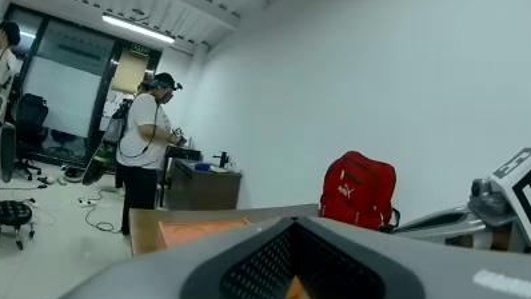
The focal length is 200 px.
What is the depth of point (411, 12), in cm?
98.1
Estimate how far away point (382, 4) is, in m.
1.13
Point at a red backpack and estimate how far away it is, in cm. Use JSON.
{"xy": [358, 183], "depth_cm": 82.6}
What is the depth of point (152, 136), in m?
1.35
